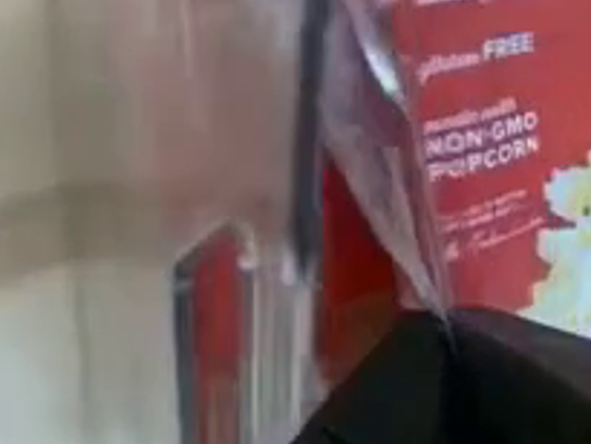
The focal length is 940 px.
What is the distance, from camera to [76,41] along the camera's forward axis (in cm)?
16.9

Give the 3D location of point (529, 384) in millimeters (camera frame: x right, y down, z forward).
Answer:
(20, 14, 79)

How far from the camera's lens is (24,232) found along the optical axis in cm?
17.7

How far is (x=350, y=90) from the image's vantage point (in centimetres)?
14.5

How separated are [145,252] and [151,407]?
0.031 metres

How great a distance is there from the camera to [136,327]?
181 millimetres

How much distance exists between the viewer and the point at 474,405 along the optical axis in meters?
0.089

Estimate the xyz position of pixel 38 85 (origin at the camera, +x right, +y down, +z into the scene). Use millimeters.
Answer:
(-46, -25, 171)

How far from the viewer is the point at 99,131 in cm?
17.6

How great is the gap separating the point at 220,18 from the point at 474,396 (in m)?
0.098

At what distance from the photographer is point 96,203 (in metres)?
0.178

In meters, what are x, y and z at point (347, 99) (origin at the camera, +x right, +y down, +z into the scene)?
(0.008, -0.019, 0.145)

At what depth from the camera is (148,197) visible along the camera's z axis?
6.92 inches

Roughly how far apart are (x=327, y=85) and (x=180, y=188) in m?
0.041

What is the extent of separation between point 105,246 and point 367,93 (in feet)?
0.210

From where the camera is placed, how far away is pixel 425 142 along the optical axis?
148 mm

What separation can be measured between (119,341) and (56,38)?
0.191ft
